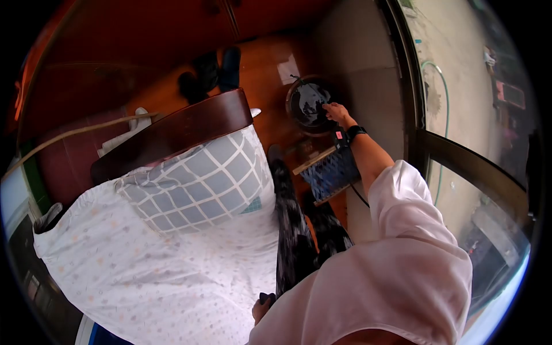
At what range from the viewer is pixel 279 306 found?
0.921ft

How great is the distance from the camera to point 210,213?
566mm

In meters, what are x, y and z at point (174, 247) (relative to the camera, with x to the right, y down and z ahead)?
(-0.445, 0.337, 0.683)

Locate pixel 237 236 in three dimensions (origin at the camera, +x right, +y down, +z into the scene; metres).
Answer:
(-0.152, 0.284, 0.767)

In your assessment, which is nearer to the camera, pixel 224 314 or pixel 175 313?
pixel 175 313

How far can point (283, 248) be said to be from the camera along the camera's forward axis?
54.9cm

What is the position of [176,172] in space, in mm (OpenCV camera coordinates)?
(-280, -4, 472)

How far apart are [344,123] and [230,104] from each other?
30.6cm

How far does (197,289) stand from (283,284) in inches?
22.73

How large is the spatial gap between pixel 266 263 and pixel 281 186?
0.449 metres

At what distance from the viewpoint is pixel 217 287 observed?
87.1 centimetres

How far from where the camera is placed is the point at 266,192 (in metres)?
0.740

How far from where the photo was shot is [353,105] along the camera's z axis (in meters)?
0.637

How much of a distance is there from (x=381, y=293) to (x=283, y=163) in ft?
2.955

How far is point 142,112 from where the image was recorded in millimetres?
816

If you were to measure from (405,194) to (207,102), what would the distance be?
45.0 cm

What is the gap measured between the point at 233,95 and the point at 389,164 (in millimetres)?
388

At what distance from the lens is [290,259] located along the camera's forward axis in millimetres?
515

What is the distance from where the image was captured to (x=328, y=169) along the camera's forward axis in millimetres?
797
